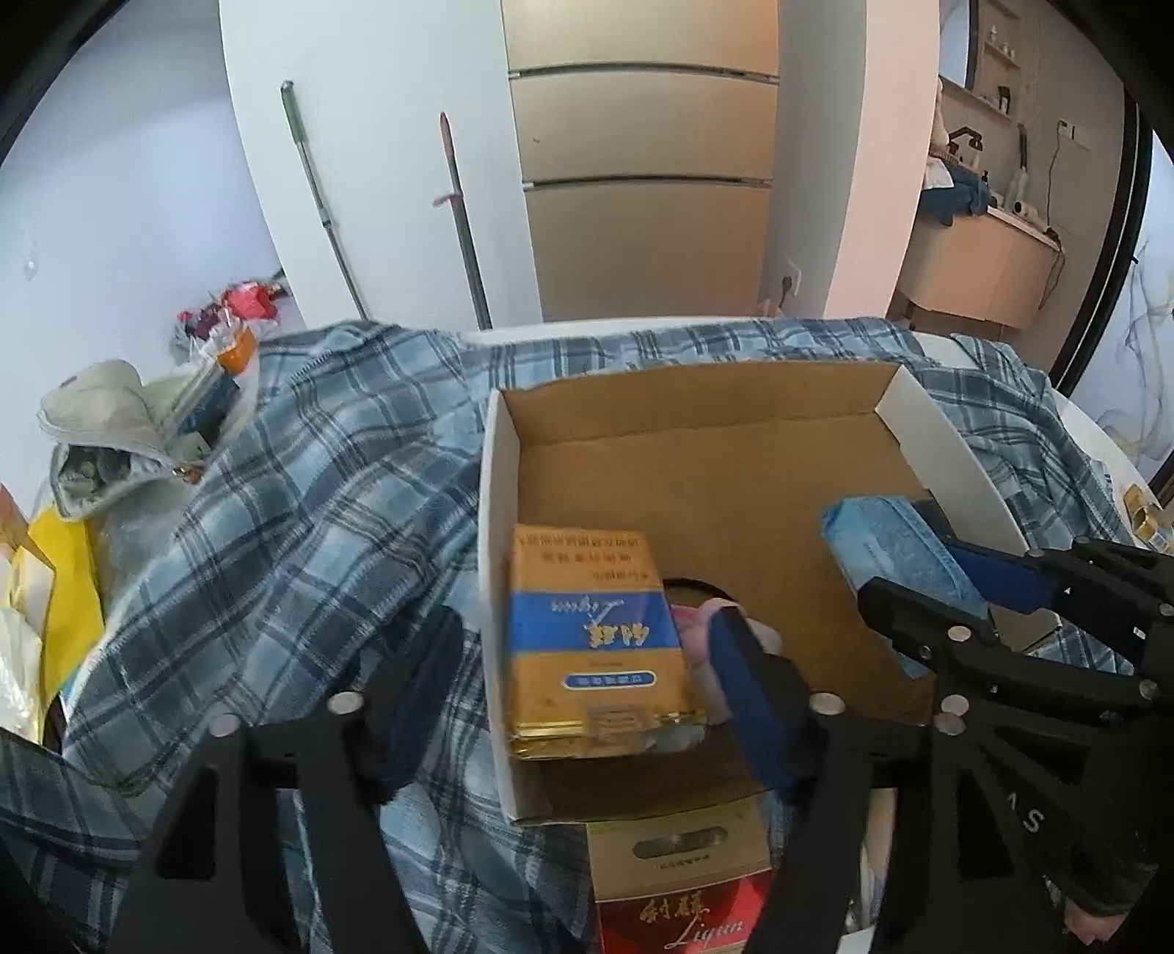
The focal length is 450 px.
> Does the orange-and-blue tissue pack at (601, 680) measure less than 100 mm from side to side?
Yes.
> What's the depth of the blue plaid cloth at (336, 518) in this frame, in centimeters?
I'd say 18.9 cm.
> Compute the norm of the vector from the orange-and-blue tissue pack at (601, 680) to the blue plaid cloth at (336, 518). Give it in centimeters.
I get 15.2 cm.
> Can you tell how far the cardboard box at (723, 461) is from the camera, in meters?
Maybe 0.226 m.
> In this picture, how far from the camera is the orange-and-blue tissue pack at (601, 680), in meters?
The camera is 0.104 m from the orange-and-blue tissue pack at (601, 680).
